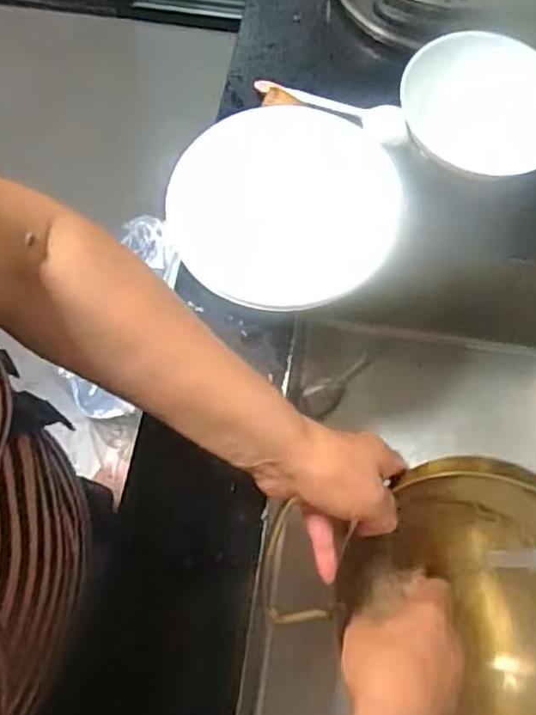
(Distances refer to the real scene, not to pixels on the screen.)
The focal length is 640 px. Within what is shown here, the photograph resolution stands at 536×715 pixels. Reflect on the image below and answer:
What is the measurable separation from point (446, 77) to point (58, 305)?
1.173 feet

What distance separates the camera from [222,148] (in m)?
0.59

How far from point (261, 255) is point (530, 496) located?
0.36m

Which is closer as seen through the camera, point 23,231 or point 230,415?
point 23,231

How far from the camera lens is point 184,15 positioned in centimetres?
153.7

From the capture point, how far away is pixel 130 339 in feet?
1.19

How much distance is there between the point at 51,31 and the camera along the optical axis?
161.7 centimetres

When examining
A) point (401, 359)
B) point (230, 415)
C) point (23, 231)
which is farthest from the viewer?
point (401, 359)

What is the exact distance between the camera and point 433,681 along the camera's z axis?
380 millimetres

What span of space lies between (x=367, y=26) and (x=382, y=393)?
400 millimetres

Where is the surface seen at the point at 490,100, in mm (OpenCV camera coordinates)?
(181, -210, 486)

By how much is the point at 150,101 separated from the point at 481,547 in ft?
5.09

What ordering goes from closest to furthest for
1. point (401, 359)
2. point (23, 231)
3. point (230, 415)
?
point (23, 231), point (230, 415), point (401, 359)

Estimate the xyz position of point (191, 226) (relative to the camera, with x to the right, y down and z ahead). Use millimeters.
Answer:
(-77, -140, 649)

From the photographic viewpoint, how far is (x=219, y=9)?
4.992 feet

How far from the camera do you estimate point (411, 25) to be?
56.7 cm

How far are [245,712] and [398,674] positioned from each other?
0.361 ft

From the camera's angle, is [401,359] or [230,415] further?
[401,359]

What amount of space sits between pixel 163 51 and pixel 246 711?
1.58 m

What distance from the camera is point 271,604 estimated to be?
44.3 centimetres

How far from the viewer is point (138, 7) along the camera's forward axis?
1.53 metres

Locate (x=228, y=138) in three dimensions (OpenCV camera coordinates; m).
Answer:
(-0.037, -0.211, 0.583)
